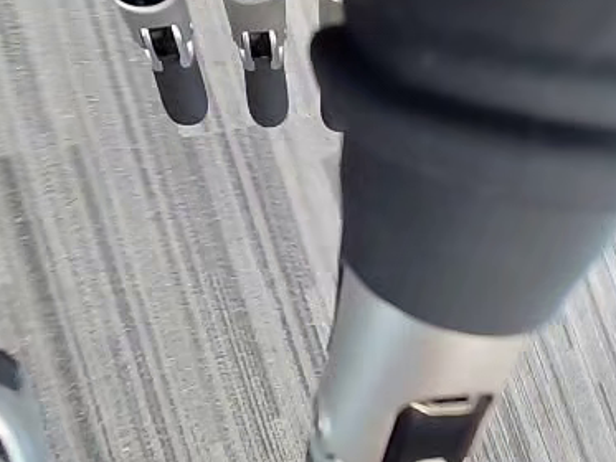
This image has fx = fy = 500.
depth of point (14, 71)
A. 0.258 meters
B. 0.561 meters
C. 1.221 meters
B
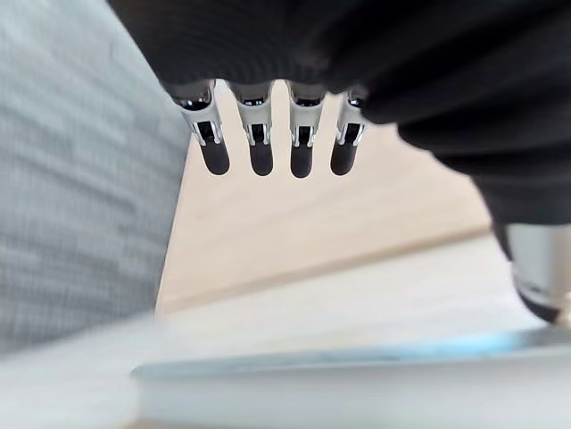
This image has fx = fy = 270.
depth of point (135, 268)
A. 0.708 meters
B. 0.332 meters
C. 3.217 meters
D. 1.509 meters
A
